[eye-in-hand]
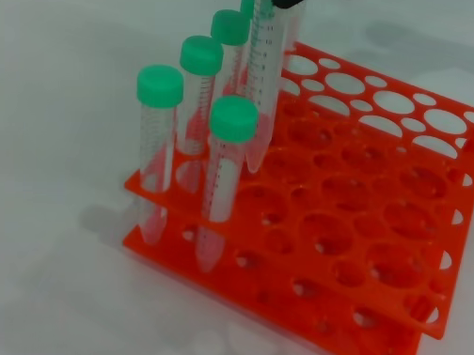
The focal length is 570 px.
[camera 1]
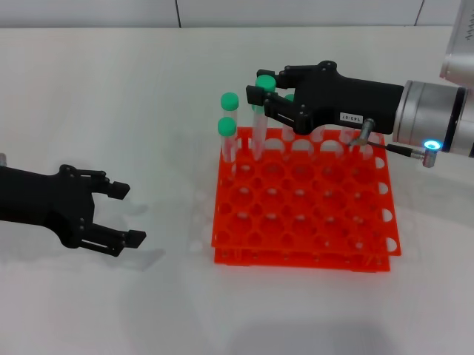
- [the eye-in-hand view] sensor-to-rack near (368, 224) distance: 301mm
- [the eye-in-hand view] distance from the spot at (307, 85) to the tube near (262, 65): 145mm
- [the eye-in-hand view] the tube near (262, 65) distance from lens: 266mm
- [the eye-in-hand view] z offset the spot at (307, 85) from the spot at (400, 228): 88mm
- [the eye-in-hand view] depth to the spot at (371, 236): 299mm
